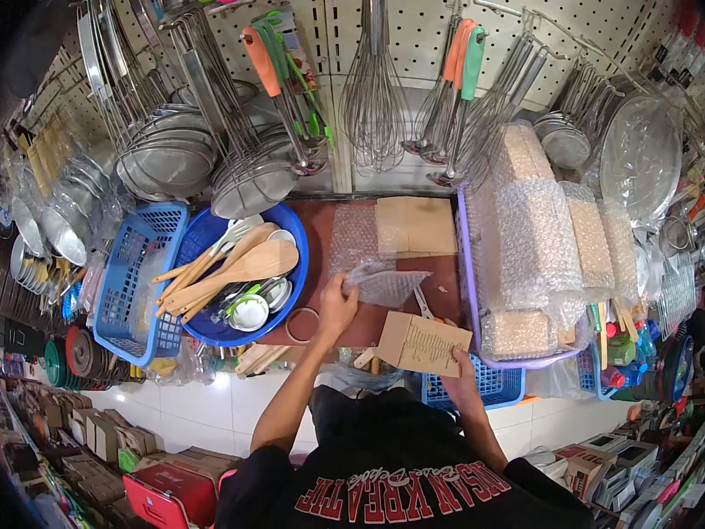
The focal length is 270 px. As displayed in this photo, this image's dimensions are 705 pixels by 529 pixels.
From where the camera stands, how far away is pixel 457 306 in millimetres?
614

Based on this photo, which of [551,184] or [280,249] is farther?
[280,249]

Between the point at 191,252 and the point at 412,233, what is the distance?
552mm

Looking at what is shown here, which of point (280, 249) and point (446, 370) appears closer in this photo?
point (446, 370)

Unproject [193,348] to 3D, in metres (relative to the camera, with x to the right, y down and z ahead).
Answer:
(-0.641, 0.331, 0.918)

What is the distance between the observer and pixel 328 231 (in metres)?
0.695

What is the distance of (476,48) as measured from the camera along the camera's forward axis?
200 mm

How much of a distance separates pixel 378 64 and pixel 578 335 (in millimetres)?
682

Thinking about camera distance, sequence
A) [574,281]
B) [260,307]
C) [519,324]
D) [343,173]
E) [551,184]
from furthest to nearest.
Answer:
[343,173], [260,307], [519,324], [551,184], [574,281]

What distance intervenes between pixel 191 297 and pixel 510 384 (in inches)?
42.04

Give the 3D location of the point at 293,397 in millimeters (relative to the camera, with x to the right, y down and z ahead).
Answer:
(-99, 217, 402)

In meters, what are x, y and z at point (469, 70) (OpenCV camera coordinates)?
(0.130, -0.223, 0.230)

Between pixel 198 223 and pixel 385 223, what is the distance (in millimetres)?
469

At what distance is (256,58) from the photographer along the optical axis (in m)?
0.220

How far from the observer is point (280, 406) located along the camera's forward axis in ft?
1.274

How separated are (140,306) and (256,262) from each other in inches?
17.99

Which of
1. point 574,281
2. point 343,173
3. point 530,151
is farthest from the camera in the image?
point 343,173

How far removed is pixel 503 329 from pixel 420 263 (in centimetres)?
28.2

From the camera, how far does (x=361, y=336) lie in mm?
604

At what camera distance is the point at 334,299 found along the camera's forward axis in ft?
1.628

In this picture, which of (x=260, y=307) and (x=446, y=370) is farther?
(x=260, y=307)

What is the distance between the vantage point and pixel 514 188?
346 mm

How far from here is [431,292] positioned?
64.0cm
